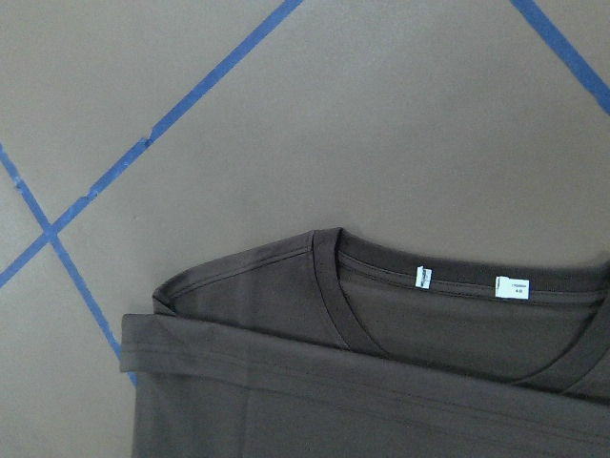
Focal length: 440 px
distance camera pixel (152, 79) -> Pixel (152, 79) sits about 0.349m away.
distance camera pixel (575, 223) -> Pixel (575, 223) sits about 0.269m away.
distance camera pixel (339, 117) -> Pixel (339, 117) sits about 0.311m away.
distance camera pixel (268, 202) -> Pixel (268, 202) sits about 0.326m away.
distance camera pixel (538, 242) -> Pixel (538, 242) sits about 0.275m away.
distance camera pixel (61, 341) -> Pixel (61, 341) sits about 0.387m away.
